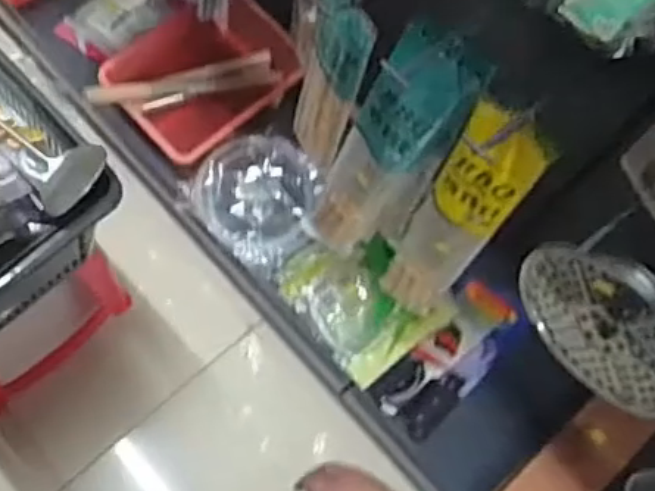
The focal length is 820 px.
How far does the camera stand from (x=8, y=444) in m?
1.361

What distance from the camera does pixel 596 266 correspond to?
0.842 meters

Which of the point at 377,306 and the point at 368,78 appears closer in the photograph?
the point at 368,78

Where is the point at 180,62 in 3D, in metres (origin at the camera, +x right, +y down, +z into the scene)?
(-0.273, -0.336, 1.484)

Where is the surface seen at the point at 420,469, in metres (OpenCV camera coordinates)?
(0.143, 0.363, 1.359)

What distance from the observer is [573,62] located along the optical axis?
1.163 m

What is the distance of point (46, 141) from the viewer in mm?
982

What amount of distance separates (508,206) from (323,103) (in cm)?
26.7

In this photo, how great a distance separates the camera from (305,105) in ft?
3.574

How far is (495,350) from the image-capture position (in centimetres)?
144.7

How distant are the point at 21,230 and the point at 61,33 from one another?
77.7 centimetres

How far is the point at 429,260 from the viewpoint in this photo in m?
1.065

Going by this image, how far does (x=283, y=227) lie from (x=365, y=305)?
0.206 m

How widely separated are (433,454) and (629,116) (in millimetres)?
602

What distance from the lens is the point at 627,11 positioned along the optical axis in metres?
0.598

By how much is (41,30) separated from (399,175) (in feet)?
3.096

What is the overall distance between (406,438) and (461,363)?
5.98 inches

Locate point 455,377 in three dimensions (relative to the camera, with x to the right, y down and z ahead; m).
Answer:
(0.201, 0.216, 1.385)

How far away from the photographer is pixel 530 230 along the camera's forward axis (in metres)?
1.325
